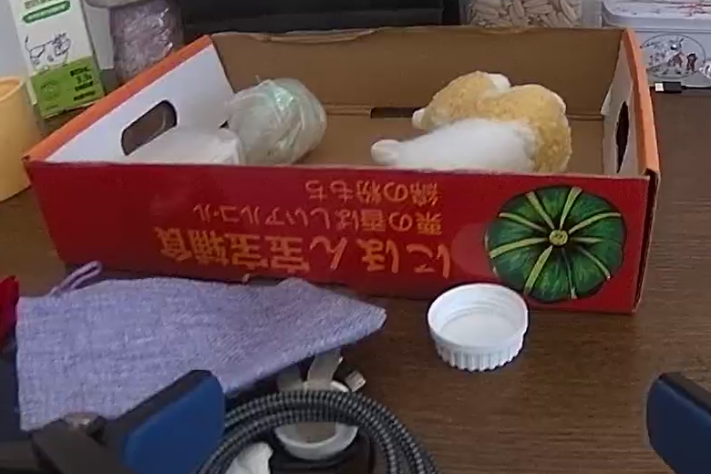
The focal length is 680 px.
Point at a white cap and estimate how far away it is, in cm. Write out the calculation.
Location: (479, 324)
Opposite edges: (430, 332), (527, 321)
Span in the image = √((527 − 430)² + (332 − 321)²) = 98 px
True span ≈ 4.0 cm
Distance from the camera = focal length × true span ÷ span in the image = 680 × 4.0 ÷ 98 = 27.8 cm
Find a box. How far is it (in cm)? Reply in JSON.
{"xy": [333, 216], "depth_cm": 29.9}
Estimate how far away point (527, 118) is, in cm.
36.3
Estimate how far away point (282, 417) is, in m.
0.220
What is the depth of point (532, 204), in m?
0.275
